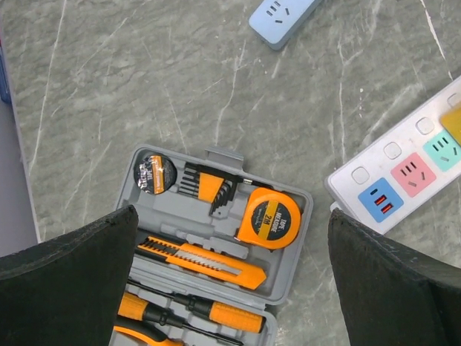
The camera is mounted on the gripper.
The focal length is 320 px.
(1) If the arm must stay on the far side of the socket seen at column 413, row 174 from the tape measure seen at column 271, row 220, which side of the socket should it be on, left or right?
Solution: right
(2) To spot the socket near the end of an edge-to-edge sweep of the photo, should the sweep begin at the right or left edge?
Solution: left
